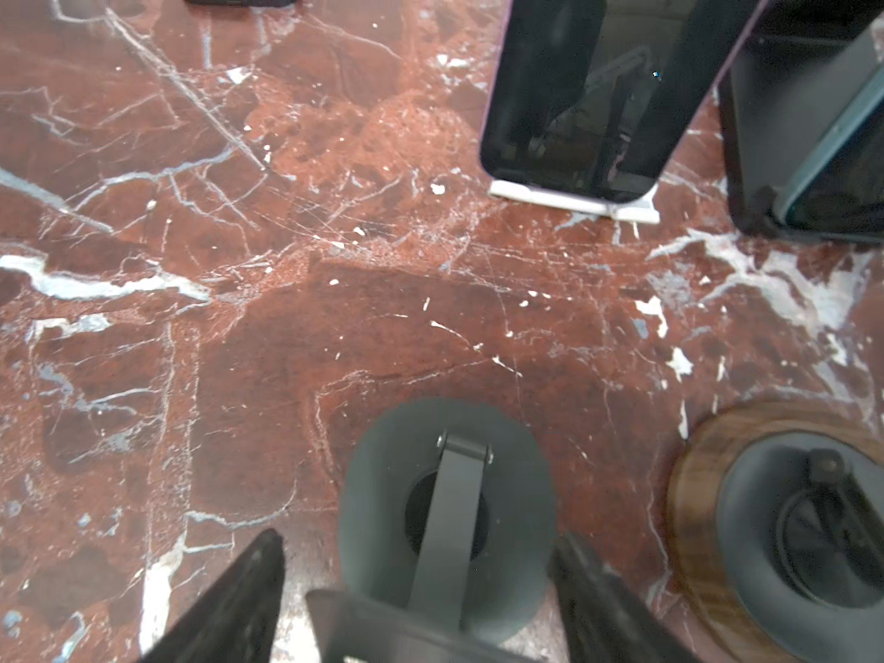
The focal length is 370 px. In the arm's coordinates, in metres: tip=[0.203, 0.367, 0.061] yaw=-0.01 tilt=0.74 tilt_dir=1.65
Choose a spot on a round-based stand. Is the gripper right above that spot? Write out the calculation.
Round-based stand: pixel (789, 595)
Going straight down, the gripper lands at: (419, 511)
Error right in the picture ≈ 0.125 m
Error up in the picture ≈ -0.023 m
Picture right, in the arm's axes = (cos(yaw), sin(yaw)) = (cos(-0.01), sin(-0.01)) = (1.000, -0.010)
Picture up, in the arm's axes = (-sin(yaw), cos(yaw)) = (0.010, 1.000)
Move = error right × picture right + error up × picture up = 0.125 × (1.000, -0.010) + (-0.023) × (0.010, 1.000) = (0.125, -0.024) m
Goal = tip + move = (0.203, 0.367) + (0.125, -0.024) = (0.328, 0.343) m
Distance to move = √(0.125² + (-0.024)²) = 0.127 m
Lined up (within 0.02 m)? 0.127 ≥ 0.02, so no
